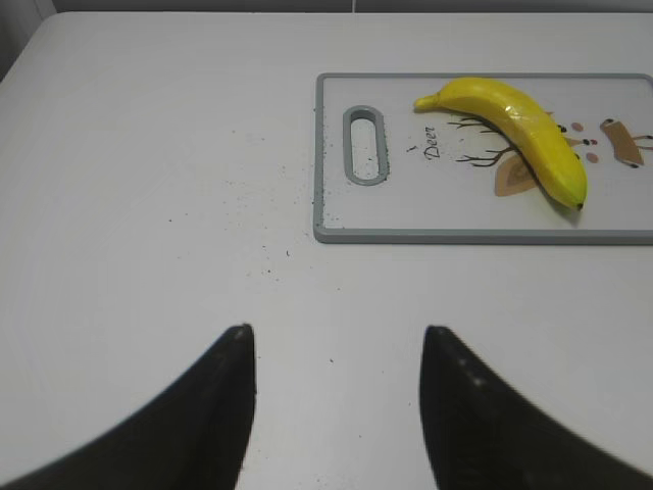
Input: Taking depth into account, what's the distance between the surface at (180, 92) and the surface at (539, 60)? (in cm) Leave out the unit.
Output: 40.0
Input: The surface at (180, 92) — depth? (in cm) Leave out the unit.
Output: 55.2
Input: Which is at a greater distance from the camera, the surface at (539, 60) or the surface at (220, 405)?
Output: surface at (539, 60)
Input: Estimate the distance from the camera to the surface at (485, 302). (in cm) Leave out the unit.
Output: 37.5
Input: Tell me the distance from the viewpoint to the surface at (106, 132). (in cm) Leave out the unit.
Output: 51.3
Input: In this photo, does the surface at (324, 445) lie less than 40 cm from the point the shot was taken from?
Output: Yes.
